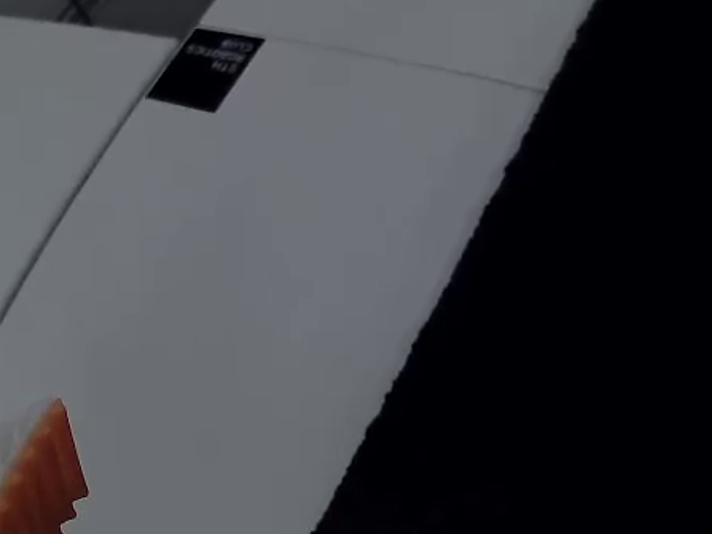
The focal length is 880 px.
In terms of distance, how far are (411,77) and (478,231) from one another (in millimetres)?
101

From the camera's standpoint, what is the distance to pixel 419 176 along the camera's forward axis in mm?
358

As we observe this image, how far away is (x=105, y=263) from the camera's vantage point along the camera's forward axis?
386mm

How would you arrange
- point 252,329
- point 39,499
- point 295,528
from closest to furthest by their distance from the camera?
point 39,499 < point 295,528 < point 252,329

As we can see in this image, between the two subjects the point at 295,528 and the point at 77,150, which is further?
the point at 77,150

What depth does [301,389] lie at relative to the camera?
32.6cm

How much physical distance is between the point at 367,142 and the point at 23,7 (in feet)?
5.67

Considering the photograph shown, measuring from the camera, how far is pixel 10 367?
14.76 inches

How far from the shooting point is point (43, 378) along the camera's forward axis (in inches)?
14.37

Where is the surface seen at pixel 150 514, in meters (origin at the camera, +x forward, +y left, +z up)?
(0.318, 0.081, -0.094)

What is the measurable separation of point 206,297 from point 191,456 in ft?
0.23

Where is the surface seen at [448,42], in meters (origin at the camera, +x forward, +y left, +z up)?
(0.390, -0.041, 0.103)

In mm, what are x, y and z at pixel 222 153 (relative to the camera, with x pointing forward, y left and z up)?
(396, 62, 52)

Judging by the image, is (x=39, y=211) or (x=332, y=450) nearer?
(x=332, y=450)

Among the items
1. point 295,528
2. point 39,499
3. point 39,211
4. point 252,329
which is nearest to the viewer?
point 39,499

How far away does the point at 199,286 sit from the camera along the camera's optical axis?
363 millimetres

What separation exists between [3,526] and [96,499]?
9.63 inches

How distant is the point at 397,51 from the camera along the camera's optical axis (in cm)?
39.5

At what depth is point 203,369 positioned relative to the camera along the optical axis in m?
0.34

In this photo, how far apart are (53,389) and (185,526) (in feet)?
0.31

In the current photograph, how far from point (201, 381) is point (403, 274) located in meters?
0.09

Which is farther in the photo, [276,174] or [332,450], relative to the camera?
[276,174]

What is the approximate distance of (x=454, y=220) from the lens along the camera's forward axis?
1.125ft
